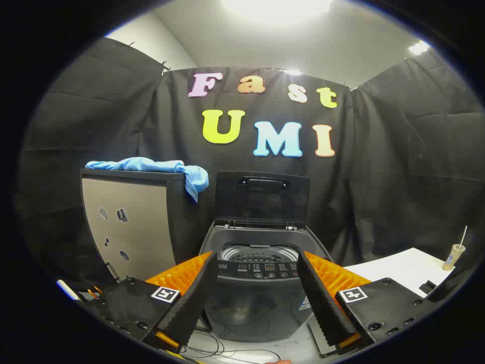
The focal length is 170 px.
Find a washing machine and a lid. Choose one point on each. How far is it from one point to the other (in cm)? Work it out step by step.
Washing machine: pixel (258, 236), depth ≈ 59.2 cm
Lid: pixel (258, 197), depth ≈ 61.1 cm
Difference across the image ≈ 16.6 cm
Depth difference = 61.1 − 59.2 = 1.9 cm
Distance = √(difference across the image² + depth difference²) = √(16.6² + 1.9²) = 16.7 cm
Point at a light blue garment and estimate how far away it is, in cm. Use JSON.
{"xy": [137, 163], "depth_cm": 33.6}
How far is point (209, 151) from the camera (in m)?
1.110
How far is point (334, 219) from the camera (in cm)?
122.3
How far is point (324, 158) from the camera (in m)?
1.180
